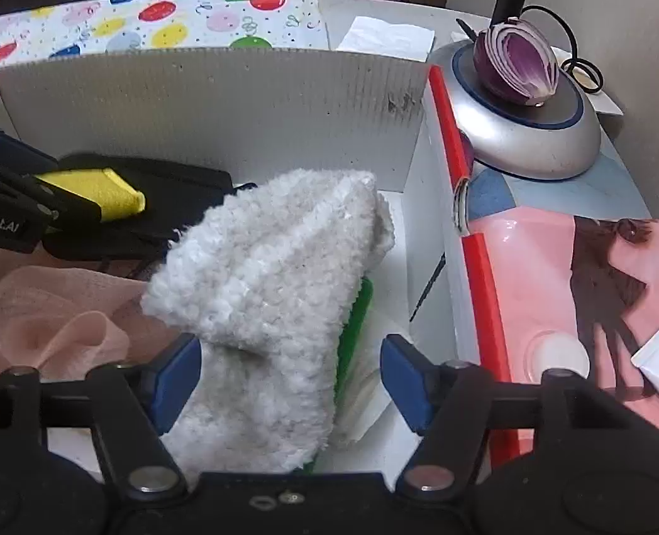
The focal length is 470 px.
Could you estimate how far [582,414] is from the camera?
0.09m

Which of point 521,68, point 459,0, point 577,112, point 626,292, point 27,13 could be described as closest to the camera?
point 626,292

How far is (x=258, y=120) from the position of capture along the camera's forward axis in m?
0.26

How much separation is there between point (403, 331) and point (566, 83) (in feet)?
0.92

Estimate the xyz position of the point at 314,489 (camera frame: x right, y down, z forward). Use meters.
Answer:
(-0.002, 0.032, 0.062)

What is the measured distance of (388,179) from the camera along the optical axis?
29.9 centimetres

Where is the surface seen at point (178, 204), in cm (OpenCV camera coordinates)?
(-8.2, -3.4, 24.4)

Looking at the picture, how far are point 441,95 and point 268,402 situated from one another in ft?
0.53

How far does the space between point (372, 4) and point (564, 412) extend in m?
0.49

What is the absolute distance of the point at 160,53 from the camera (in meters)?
0.22

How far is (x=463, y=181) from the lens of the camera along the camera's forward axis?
0.19 m

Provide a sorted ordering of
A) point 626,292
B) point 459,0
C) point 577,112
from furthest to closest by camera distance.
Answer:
point 459,0 → point 577,112 → point 626,292

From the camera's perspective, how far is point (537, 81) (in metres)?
0.30

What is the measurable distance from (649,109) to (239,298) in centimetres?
44.0

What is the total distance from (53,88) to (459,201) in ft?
0.78

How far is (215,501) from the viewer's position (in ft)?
0.19

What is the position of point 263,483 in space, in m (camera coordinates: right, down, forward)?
(-0.009, 0.031, 0.062)

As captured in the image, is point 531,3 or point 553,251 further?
point 531,3

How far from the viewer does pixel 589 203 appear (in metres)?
0.33

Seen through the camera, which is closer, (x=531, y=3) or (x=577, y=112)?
(x=577, y=112)

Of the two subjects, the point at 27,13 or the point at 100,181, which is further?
the point at 27,13

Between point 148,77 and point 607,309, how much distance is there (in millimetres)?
309

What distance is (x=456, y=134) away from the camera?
0.660 ft
